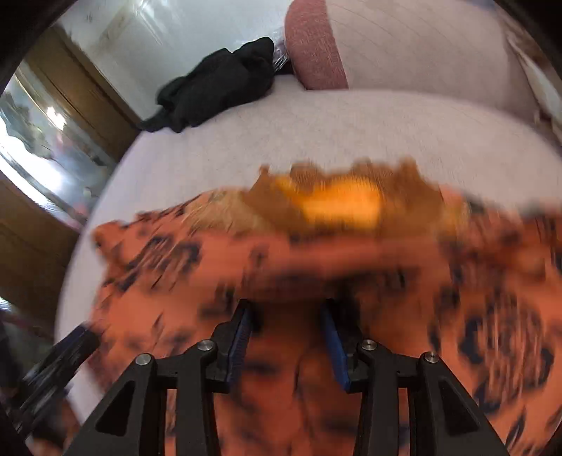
> Has point 231,414 got more than 0.25 m of space between it and the camera? Answer yes or no.
no
> Depth to point 255,344, please.
0.125 m
> Pick the nearer of point 236,351 and point 162,336.
point 236,351
> How far is it from point 162,336 over to point 255,344?
0.081 m
> Point 236,351 and point 238,163: distance?
0.236 m
> depth from camera for point 238,163
0.260 m
